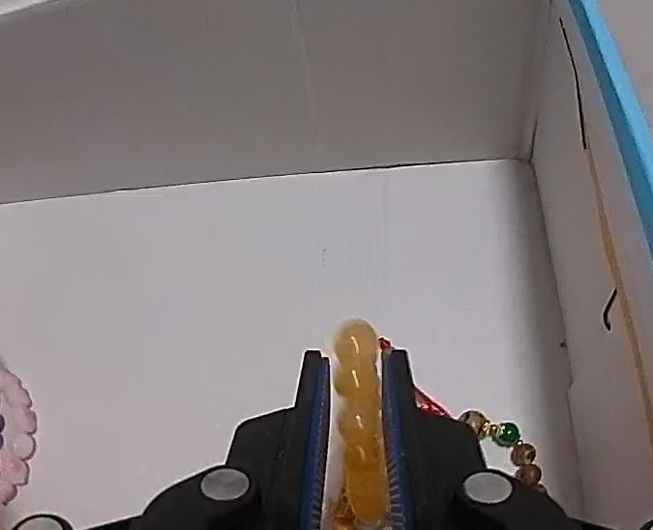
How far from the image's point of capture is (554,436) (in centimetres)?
20.7

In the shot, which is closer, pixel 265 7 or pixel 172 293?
pixel 265 7

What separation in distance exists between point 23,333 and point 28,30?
14.7 centimetres

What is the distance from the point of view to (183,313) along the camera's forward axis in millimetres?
261

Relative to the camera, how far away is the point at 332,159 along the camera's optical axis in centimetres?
27.7

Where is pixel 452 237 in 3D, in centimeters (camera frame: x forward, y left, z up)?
(25.6, -5.5, 1.2)

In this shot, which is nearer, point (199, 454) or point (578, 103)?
point (578, 103)

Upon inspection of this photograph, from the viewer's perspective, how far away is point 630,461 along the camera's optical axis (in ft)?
0.47

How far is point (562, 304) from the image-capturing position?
22.2 centimetres

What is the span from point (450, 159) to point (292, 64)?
0.09 meters

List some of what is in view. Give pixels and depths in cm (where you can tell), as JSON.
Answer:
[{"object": "open white cardboard box", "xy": [198, 50], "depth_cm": 22.2}, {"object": "yellow bead bracelet", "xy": [358, 360]}]

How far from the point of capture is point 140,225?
0.29 m

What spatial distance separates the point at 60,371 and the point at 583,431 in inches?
8.91

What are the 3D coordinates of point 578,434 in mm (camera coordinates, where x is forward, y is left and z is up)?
(199, -92, -64)

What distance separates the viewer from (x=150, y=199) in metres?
0.30

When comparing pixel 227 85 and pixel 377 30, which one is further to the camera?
pixel 227 85

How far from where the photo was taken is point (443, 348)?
0.23m
